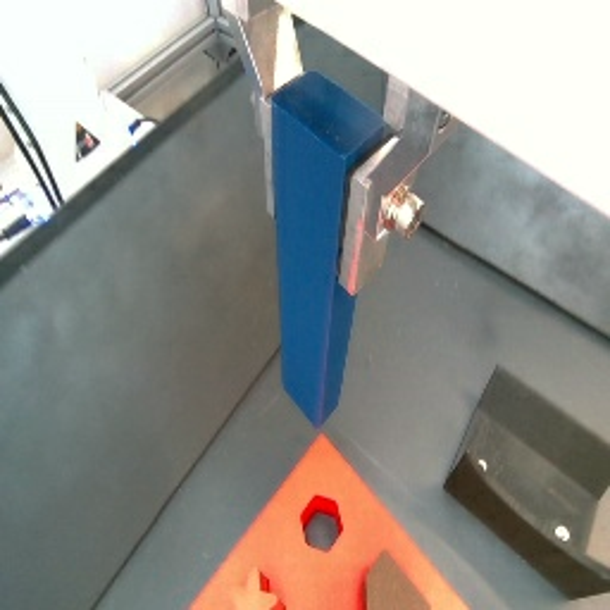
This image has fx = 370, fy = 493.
How far back from the lens is the spot at pixel (79, 575)?
A) 538 millimetres
B) 202 millimetres
C) 878 millimetres
D) 330 millimetres
D

the spot at pixel (39, 175) vs the spot at pixel (456, 239), which is further away
A) the spot at pixel (39, 175)
B) the spot at pixel (456, 239)
B

I need to know which is nearer the camera, the spot at pixel (587, 260) or the spot at pixel (299, 265).
A) the spot at pixel (299, 265)
B) the spot at pixel (587, 260)
A

